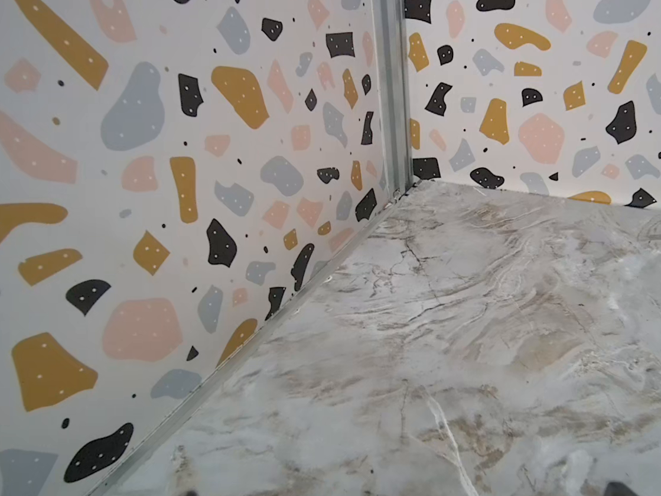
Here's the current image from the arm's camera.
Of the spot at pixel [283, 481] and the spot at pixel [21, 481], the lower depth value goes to the spot at pixel [283, 481].
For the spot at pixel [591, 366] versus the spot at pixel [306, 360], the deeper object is the spot at pixel [306, 360].
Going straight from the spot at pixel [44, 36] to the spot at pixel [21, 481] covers twenty-six centimetres.
